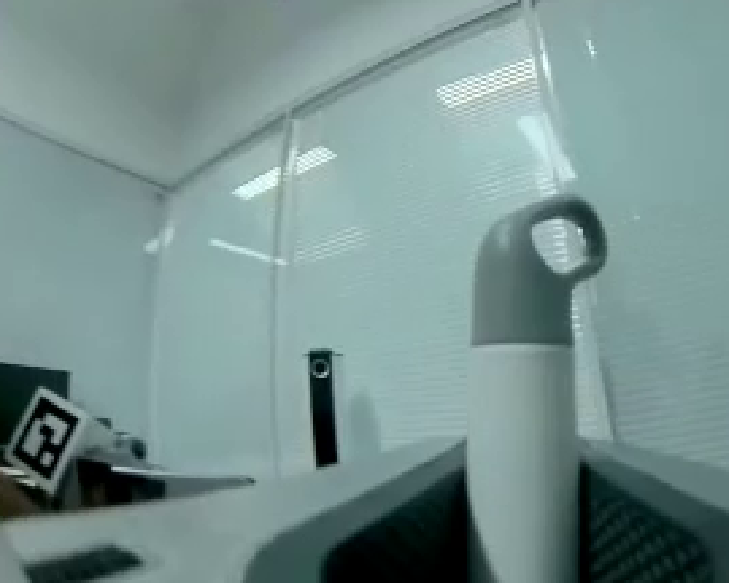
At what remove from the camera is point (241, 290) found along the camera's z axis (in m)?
1.844

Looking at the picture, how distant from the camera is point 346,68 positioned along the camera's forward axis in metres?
1.668

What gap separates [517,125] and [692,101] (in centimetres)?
51.3

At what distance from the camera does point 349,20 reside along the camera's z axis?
69.02 inches

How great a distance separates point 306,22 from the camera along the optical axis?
199.2 cm

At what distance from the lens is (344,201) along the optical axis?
1507 millimetres

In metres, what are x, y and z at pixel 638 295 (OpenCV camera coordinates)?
(0.615, 0.022, 0.795)

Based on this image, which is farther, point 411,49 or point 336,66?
point 336,66

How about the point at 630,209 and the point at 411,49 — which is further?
the point at 411,49

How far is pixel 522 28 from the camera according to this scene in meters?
1.128

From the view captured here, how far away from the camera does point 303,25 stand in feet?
6.568

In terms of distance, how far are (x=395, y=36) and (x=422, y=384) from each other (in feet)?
4.359

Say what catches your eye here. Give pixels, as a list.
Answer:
- upright white handle [522,433]

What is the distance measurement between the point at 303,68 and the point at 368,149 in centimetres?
74.6

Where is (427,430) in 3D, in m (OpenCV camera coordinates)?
(0.159, 0.390, 1.142)

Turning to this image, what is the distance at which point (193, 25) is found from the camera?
300.3 cm

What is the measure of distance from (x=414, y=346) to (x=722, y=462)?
85.8 cm

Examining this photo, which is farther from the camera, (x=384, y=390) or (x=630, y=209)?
(x=384, y=390)
